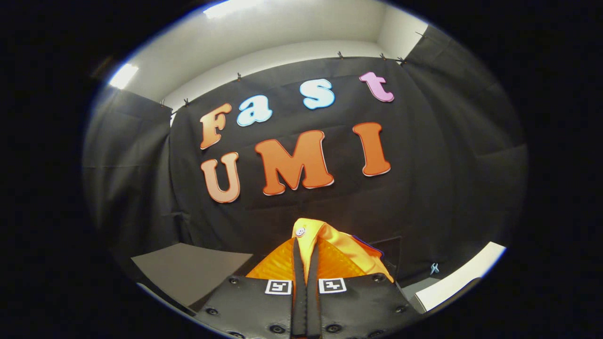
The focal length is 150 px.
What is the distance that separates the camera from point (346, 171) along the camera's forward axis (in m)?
0.754

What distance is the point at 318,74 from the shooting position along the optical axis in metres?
0.816

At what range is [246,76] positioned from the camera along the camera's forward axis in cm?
87.8

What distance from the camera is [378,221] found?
72.9 centimetres

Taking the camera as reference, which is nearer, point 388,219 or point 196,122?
point 388,219

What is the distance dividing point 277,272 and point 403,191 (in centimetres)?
86.6

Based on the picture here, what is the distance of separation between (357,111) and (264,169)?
2.105 ft

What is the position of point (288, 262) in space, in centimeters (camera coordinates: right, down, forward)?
(-1.3, 7.5, 9.1)

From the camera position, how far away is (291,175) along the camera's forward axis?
0.769 m

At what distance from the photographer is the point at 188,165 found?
843 mm

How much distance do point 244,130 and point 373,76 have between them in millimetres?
980

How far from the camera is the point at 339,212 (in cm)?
74.8

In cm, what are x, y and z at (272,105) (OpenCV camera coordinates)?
(-20.1, -47.2, 83.1)

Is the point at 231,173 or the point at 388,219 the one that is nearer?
the point at 388,219

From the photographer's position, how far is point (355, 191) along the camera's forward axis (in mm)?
746

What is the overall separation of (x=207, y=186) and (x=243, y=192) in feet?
0.953

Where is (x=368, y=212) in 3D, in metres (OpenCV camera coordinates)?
(0.333, 0.248, 0.736)

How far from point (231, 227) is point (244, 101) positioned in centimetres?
94.2

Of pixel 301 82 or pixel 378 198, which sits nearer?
pixel 378 198

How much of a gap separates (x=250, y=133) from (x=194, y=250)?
30.22 inches

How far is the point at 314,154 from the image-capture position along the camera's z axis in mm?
767
